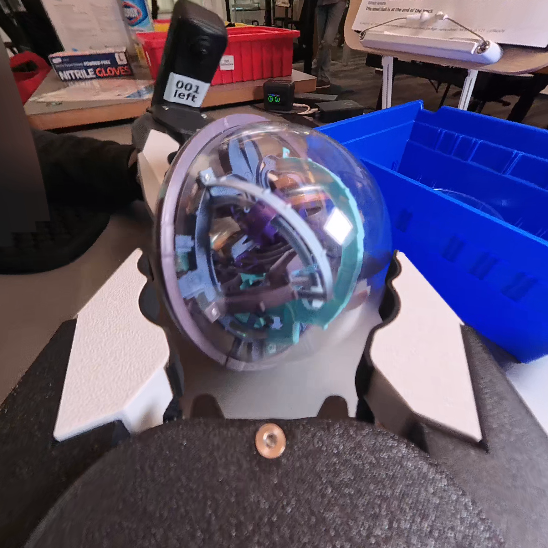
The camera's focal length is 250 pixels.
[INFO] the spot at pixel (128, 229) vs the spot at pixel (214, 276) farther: The spot at pixel (128, 229)
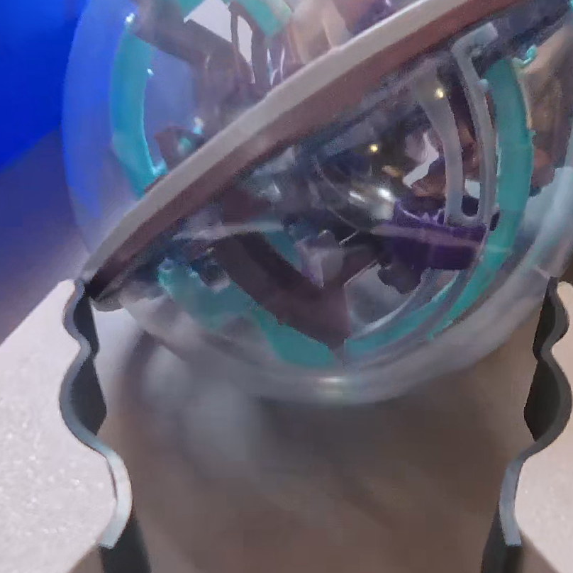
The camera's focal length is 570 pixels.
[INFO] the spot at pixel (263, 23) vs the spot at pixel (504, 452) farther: The spot at pixel (504, 452)
